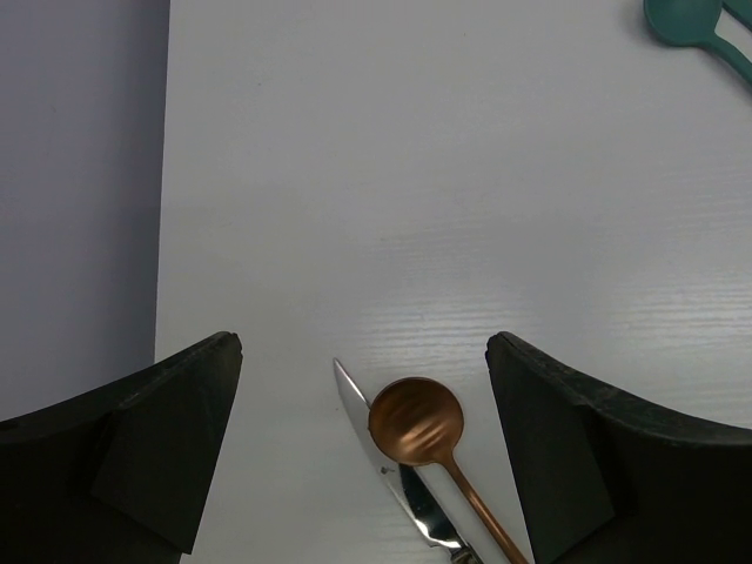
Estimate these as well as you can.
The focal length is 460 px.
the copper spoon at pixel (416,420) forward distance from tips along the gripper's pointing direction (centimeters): 1.3
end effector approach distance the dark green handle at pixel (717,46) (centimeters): 17.8
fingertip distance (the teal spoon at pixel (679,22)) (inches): 10.2
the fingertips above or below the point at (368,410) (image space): above
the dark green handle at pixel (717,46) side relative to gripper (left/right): right
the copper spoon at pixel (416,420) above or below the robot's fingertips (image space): below
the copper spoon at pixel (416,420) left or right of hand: right
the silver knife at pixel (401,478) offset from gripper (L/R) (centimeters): right: 1.8
